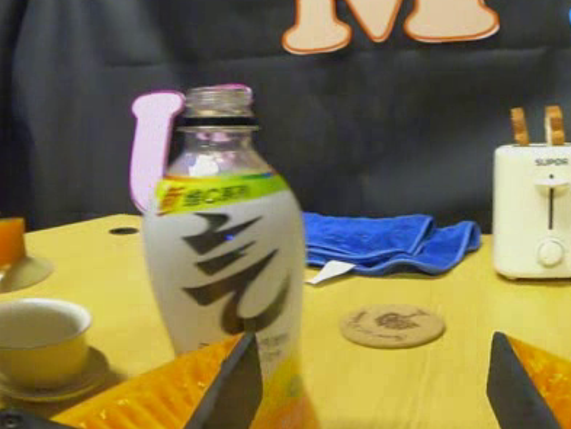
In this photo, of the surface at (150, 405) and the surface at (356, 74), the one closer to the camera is the surface at (150, 405).
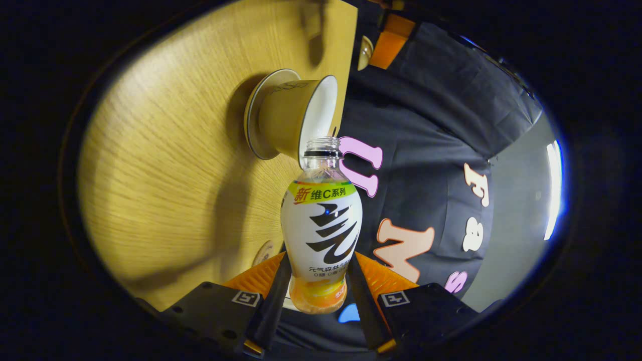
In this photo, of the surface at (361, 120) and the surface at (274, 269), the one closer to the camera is the surface at (274, 269).
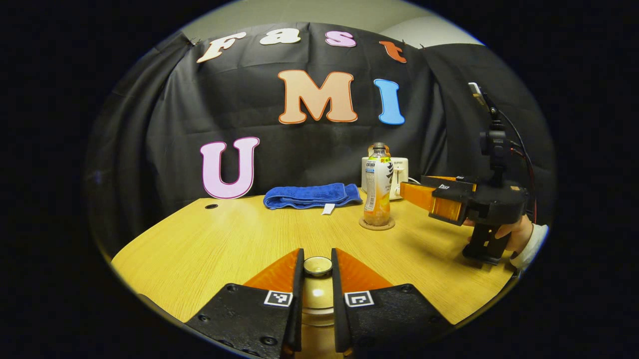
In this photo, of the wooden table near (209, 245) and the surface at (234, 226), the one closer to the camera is the wooden table near (209, 245).
